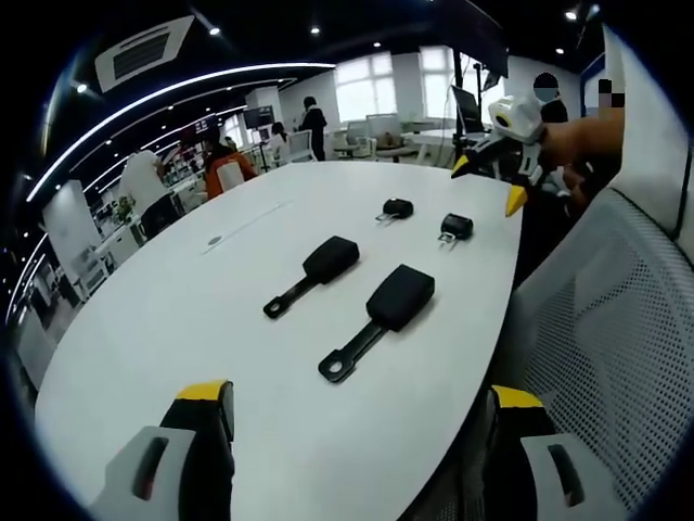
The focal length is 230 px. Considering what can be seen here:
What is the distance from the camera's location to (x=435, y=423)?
0.158 m

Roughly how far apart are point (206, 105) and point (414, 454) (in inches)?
306.36

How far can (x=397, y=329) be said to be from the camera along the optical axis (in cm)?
23.5

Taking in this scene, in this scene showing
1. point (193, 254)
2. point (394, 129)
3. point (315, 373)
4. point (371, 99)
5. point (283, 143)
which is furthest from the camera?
point (371, 99)

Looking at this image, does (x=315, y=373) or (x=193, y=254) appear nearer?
(x=315, y=373)

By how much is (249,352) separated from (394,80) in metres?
5.921

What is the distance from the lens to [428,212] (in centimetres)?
44.2

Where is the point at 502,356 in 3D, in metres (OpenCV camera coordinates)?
(0.157, 0.087, 0.200)

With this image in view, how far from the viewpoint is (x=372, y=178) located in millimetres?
657

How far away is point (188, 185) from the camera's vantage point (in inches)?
73.97

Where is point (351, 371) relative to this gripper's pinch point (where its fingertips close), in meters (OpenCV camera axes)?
(-0.008, 0.035, 0.094)

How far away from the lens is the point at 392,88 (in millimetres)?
3995

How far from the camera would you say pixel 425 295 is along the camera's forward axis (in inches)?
9.90

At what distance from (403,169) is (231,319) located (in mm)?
697

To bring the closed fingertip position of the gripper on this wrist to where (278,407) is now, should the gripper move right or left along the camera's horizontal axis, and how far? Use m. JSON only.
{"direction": "left", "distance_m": 0.078}

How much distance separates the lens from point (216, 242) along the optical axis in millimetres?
468

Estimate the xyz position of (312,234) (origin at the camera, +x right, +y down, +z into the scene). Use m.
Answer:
(-0.083, -0.076, 0.420)

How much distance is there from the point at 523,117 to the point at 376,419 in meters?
0.411

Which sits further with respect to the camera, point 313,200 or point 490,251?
point 313,200

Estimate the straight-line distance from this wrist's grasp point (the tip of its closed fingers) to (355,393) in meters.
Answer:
0.091

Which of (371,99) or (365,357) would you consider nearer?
(365,357)

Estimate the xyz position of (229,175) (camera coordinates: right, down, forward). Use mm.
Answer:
(-997, -782, 1470)

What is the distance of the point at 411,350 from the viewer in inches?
8.67

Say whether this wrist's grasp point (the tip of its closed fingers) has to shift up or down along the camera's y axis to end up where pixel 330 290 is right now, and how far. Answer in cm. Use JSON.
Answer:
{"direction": "up", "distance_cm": 3.9}

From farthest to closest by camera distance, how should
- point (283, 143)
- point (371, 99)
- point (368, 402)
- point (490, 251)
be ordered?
point (371, 99)
point (283, 143)
point (490, 251)
point (368, 402)

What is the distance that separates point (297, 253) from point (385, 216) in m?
0.186

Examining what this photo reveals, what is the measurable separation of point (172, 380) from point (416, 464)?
283mm
